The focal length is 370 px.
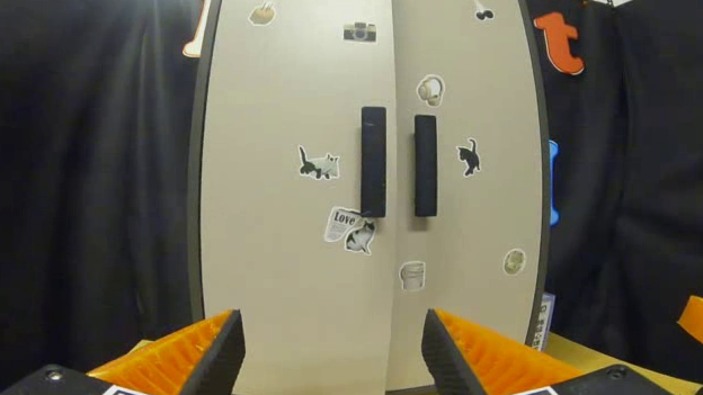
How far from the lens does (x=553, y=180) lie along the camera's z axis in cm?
109.7

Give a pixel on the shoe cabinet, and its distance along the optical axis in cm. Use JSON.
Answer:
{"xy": [373, 153], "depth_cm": 42.2}

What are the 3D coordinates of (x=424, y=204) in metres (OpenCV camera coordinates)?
(0.096, 0.011, 0.471)

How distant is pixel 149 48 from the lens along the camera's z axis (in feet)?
3.094

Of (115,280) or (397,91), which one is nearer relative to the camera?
(397,91)

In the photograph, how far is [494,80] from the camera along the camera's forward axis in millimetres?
509

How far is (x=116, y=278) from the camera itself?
0.855m

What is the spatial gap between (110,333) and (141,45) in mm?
1027

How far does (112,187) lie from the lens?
0.862 metres

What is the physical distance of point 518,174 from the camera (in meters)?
0.522

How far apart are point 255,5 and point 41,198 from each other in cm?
63.4

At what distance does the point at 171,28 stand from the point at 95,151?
0.526 metres

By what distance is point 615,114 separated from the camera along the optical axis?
1063 millimetres

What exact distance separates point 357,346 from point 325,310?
7.4cm

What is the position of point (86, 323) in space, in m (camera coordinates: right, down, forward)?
(-0.668, 0.398, 0.687)

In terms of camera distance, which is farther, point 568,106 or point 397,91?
point 568,106

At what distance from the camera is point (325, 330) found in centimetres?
42.7

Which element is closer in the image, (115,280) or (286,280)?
(286,280)
